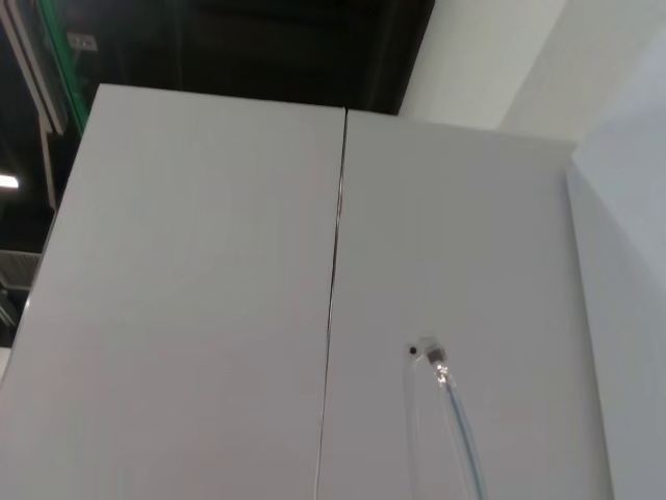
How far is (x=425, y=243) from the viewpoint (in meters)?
0.93

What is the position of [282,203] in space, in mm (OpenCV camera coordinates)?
(-86, -72, 943)

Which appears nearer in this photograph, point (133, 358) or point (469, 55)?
point (133, 358)

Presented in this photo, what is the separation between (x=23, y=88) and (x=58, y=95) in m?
0.26

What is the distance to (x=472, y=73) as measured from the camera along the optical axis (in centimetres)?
263.8

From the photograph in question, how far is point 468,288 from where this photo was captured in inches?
35.31

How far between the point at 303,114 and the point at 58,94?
14.575 feet

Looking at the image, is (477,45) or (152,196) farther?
(477,45)

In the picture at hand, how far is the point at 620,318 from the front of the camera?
0.77 meters

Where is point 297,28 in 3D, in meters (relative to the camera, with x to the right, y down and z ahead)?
(-0.315, -1.636, 4.648)

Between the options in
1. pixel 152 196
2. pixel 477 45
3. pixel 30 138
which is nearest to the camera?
pixel 152 196

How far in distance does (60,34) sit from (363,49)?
2163 millimetres

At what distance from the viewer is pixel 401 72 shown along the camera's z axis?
4340 millimetres

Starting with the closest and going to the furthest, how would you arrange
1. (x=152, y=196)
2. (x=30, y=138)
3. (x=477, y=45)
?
(x=152, y=196), (x=477, y=45), (x=30, y=138)

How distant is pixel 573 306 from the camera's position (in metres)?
0.88

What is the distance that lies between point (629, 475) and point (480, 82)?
6.660ft

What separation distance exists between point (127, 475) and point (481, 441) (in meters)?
0.44

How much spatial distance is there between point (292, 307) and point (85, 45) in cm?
446.3

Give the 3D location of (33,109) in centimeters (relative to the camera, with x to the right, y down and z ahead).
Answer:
(-232.1, -107.5, 482.4)

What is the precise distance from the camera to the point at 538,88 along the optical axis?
1891 millimetres

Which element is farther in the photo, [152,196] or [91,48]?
[91,48]

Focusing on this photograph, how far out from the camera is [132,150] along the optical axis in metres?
0.97

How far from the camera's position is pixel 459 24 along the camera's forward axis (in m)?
3.00
